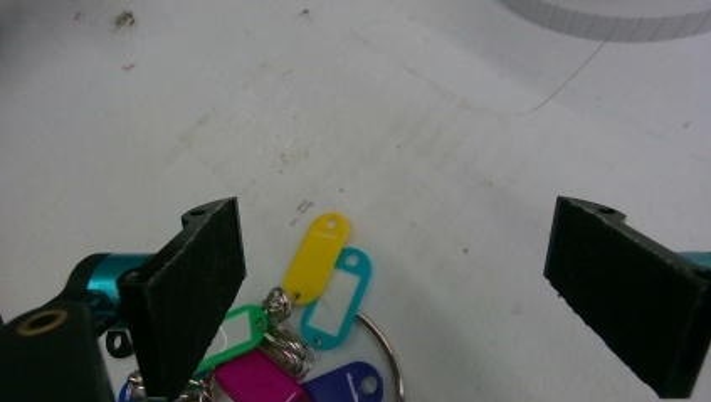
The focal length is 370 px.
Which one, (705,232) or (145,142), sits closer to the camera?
(705,232)

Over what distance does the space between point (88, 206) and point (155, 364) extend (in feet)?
0.678

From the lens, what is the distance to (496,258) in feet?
0.535

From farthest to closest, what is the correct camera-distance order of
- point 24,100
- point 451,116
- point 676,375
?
point 24,100 > point 451,116 > point 676,375

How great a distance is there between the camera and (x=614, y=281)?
0.075 m

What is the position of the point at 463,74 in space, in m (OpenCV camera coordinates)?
(0.061, -0.071, 0.205)

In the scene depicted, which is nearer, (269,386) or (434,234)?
(269,386)

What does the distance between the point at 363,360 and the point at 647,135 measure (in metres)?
0.168

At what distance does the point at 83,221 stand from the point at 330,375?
0.584 ft

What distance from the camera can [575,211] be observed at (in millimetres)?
86

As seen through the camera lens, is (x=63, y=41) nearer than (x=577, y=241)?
No

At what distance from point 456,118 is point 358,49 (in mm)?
79

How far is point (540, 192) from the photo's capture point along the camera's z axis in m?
0.171

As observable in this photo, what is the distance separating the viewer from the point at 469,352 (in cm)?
15.1

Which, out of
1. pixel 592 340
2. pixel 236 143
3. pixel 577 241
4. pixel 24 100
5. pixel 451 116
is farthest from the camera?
pixel 24 100

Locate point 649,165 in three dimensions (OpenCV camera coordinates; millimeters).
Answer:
(134, -16, 165)

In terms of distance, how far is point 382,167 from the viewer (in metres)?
0.192

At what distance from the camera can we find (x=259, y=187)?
203 millimetres

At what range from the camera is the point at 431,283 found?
0.165m

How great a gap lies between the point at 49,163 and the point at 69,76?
3.08 inches

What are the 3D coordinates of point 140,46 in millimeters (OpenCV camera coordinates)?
(-162, -117, 274)

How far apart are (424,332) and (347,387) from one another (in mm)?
40

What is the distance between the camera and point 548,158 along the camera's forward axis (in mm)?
176
